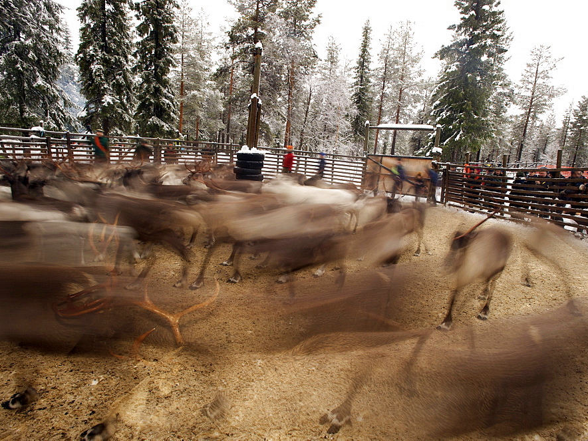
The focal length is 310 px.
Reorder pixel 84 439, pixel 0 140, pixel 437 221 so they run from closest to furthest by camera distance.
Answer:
1. pixel 84 439
2. pixel 437 221
3. pixel 0 140

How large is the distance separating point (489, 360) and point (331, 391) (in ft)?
4.16

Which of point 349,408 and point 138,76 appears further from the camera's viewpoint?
point 138,76

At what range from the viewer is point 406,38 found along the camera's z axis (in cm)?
3781

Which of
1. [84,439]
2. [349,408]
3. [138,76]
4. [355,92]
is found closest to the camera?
[84,439]

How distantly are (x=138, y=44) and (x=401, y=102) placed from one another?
2975cm

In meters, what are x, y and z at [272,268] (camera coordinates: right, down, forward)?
(-0.23, 0.53, 3.36)

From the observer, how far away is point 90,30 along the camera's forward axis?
20.1 m

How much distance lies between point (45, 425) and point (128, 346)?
23.7 inches

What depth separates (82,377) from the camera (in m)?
1.98

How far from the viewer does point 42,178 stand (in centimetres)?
363

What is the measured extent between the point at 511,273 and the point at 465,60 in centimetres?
2552

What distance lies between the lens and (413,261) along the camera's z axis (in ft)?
16.1

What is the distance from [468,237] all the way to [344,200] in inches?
55.9

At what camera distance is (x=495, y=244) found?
276cm

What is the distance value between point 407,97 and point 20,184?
138 ft

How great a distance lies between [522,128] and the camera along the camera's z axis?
4115cm

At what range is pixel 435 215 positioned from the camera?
911cm

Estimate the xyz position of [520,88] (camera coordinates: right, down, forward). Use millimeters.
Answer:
(29639, -17309, 39374)

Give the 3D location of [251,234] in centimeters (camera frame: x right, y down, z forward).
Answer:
(-41, 13, 296)

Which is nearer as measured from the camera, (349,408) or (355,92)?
(349,408)

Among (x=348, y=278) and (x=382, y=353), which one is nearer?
(x=382, y=353)

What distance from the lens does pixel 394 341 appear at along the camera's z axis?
2.43 meters
